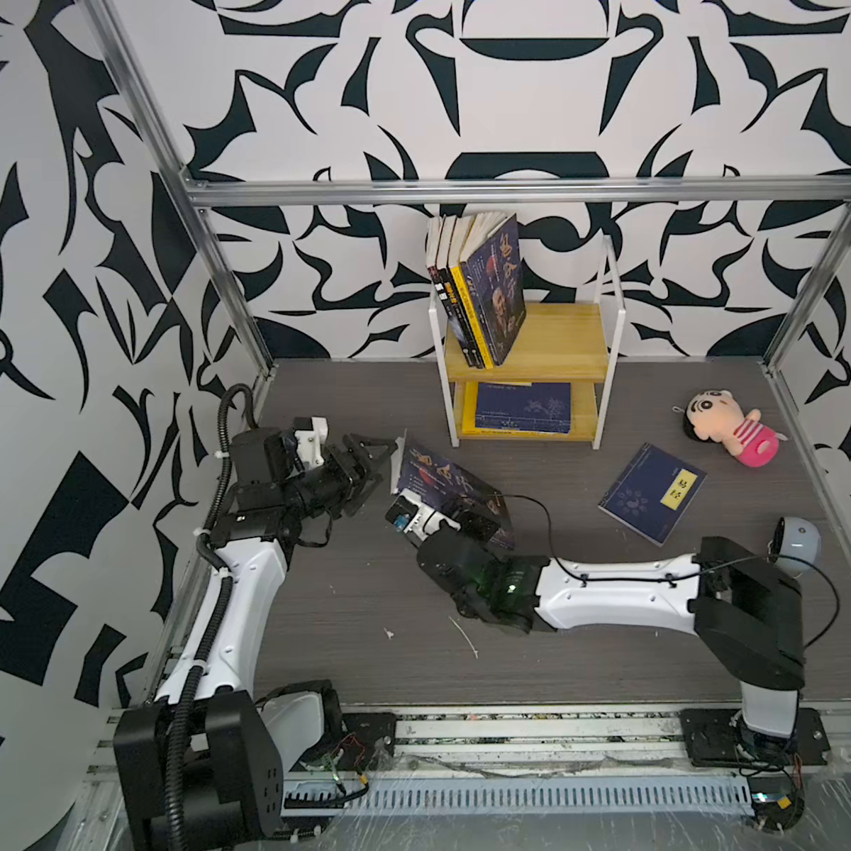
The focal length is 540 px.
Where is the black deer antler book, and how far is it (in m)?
(471, 347), 0.899 m
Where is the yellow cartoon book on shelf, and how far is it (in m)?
(470, 425), 1.057 m
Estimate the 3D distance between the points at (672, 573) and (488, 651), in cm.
43.4
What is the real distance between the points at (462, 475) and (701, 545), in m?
0.457
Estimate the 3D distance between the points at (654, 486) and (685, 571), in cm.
53.3
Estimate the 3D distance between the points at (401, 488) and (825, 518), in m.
0.795
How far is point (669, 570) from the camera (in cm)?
50.9
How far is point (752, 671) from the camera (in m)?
0.480
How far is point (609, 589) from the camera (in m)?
0.535
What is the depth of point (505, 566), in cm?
65.0
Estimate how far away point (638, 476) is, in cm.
104.5
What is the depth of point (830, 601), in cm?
49.0
